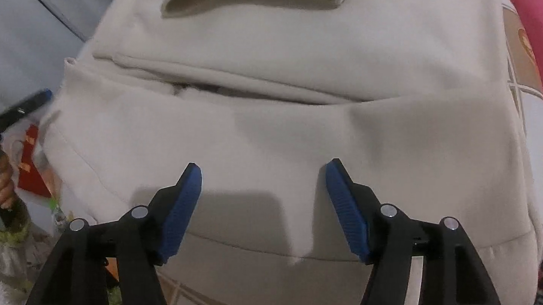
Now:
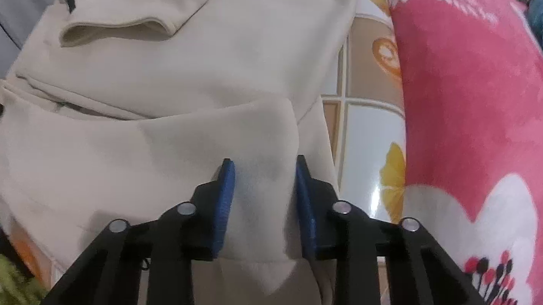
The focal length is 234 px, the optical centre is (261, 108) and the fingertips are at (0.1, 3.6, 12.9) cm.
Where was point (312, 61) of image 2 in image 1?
[493, 46]
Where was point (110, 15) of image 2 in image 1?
out of view
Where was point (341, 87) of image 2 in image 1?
[511, 74]
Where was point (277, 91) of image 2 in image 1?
[480, 75]
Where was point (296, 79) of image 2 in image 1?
[489, 65]
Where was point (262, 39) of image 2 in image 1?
[444, 17]
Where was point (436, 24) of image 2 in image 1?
out of view
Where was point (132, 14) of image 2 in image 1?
out of view
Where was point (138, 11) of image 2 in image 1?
out of view
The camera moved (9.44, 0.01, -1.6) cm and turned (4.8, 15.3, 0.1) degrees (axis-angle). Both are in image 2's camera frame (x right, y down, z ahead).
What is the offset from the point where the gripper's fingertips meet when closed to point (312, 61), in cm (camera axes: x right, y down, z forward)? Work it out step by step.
Same point in image 1: (493, 46)
Lens distortion: too large to triangulate
Depth by eye ≈ 15.2 cm
Right of the camera = (x - centre x) × depth / focal length = (312 - 261) × 15.2 / 234 = 3.3 cm
Down from the camera = (y - centre y) × depth / focal length = (61 - 108) × 15.2 / 234 = -3.1 cm
From the fingertips = (right, down, depth) - fingertips = (3.3, -3.1, 15.2) - (0.1, 3.6, 12.9) = (3.2, -6.7, 2.3) cm
If I closed now, would that point be between the fingertips? no
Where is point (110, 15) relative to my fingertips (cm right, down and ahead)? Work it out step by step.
Same point in image 1: out of view, so can't triangulate
Depth by eye ≈ 19.8 cm
Right of the camera ≈ -16.2 cm
Down from the camera ≈ -10.0 cm
From the fingertips = (right, down, depth) - fingertips = (-16.2, -10.0, 19.8) - (0.1, 3.6, 12.9) = (-16.3, -13.6, 6.9) cm
If I closed now, would that point be between the fingertips? no
